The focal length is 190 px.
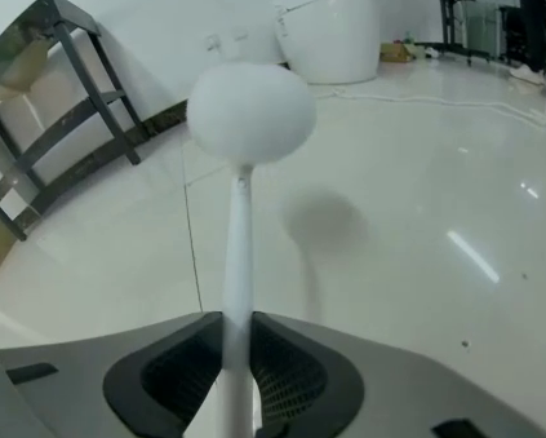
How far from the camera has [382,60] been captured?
118.3 centimetres

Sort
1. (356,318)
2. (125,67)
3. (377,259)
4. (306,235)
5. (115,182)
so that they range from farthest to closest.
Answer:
(125,67), (115,182), (306,235), (377,259), (356,318)

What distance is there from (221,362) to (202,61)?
145.9 centimetres

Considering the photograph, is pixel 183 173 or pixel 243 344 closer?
pixel 243 344

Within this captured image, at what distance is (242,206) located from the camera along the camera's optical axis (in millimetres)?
135

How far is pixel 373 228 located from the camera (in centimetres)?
26.7

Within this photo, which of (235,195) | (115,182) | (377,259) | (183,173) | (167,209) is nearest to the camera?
(235,195)

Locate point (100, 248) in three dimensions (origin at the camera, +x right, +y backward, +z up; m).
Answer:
(-0.440, -0.381, -0.082)

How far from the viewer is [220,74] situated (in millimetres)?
113

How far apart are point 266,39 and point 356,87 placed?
0.766 metres

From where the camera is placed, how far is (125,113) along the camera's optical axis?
0.949 m

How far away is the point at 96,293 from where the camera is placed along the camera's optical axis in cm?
27.9

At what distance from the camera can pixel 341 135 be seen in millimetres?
469

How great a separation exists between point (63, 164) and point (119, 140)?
2.766ft

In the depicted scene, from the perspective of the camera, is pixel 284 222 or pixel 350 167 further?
pixel 350 167

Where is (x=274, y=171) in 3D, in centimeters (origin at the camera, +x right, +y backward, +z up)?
(0.4, -42.1, 10.5)

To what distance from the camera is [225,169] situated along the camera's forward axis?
49.0cm

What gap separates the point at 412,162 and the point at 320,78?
882 millimetres

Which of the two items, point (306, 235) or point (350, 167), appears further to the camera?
point (350, 167)

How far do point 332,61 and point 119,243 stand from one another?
1171mm

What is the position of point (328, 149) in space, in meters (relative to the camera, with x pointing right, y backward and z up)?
(0.131, -0.435, 0.159)

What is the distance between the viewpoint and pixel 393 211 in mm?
278

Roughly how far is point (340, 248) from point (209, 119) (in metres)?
0.220
